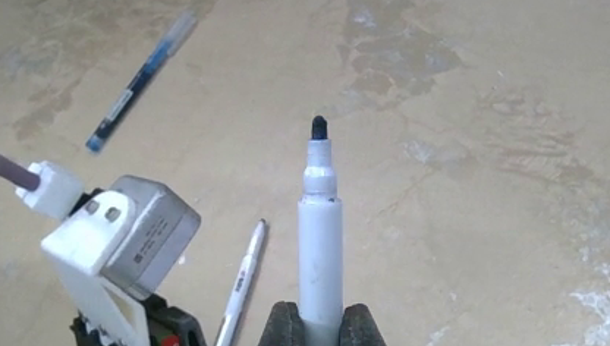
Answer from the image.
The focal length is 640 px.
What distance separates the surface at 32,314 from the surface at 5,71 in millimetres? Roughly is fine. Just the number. 252
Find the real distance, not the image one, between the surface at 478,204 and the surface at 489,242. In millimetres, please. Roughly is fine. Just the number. 28
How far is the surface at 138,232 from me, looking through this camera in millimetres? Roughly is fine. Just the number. 240
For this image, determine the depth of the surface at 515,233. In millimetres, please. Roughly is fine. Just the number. 394
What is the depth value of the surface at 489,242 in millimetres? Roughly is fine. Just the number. 396
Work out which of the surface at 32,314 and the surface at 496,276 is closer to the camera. surface at 496,276
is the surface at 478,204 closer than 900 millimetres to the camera yes
